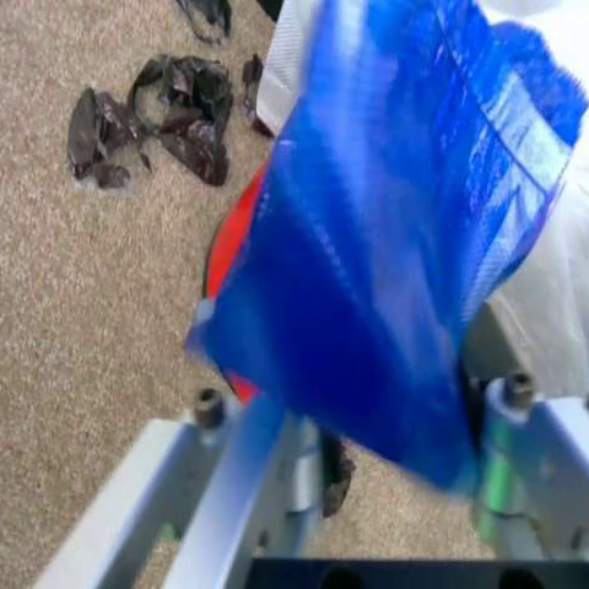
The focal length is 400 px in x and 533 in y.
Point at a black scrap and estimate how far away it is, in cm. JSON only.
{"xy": [195, 86], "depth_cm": 36.2}
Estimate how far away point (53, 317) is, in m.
0.278
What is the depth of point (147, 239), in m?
0.327
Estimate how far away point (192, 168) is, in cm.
35.6
